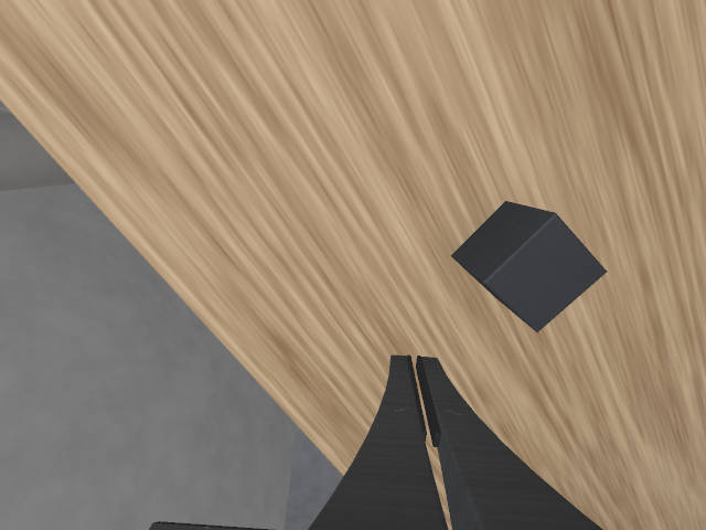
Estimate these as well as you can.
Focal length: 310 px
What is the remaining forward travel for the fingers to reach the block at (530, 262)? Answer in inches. 2.0
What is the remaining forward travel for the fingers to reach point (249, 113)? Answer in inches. 3.1
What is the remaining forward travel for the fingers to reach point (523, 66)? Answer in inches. 3.7
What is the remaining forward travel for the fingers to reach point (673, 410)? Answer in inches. 4.0
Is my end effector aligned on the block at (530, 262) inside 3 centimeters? no
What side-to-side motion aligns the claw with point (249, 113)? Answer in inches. left 2.8
